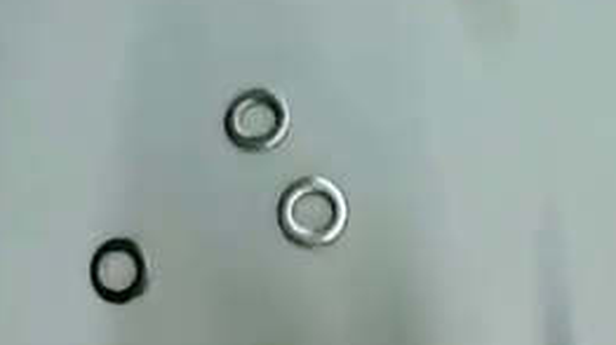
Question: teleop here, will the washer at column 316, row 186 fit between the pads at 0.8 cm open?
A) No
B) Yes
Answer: A) No

